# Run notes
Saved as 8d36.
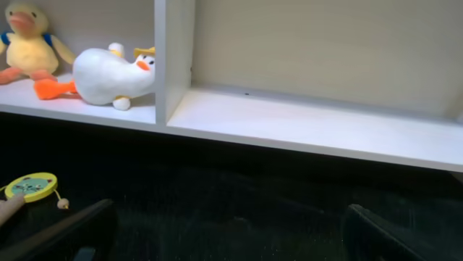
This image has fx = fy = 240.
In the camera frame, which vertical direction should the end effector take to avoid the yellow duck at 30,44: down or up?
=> down
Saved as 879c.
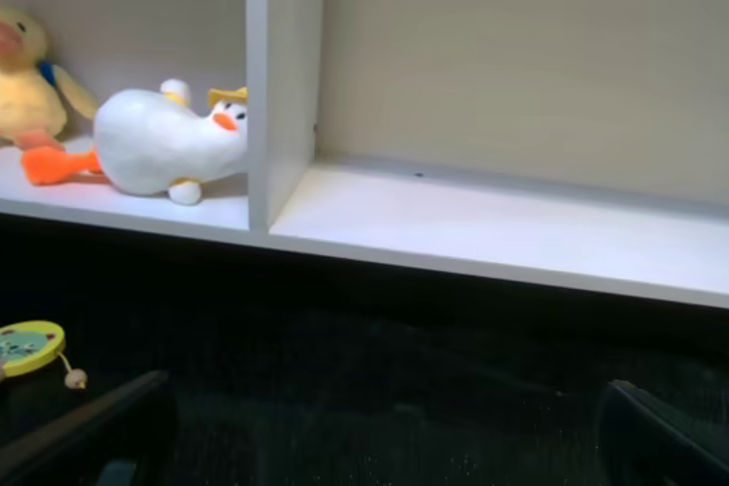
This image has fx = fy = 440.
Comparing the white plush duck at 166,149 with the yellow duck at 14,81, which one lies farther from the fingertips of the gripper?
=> the yellow duck
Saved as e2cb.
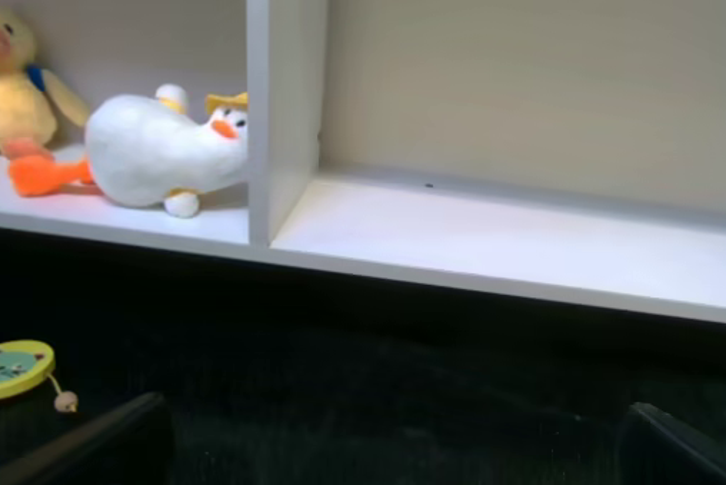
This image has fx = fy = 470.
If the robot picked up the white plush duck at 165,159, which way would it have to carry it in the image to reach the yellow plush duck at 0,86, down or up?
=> up
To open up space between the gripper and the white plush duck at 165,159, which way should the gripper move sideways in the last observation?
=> right
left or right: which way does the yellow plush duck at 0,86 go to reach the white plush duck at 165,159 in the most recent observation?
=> right
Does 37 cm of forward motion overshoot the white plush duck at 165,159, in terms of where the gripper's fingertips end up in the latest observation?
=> yep
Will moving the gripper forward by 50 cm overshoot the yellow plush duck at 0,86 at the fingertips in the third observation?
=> yep
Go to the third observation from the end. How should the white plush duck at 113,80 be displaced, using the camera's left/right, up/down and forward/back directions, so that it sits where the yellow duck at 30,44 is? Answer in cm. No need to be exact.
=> 16 cm to the left, 7 cm up, 6 cm forward
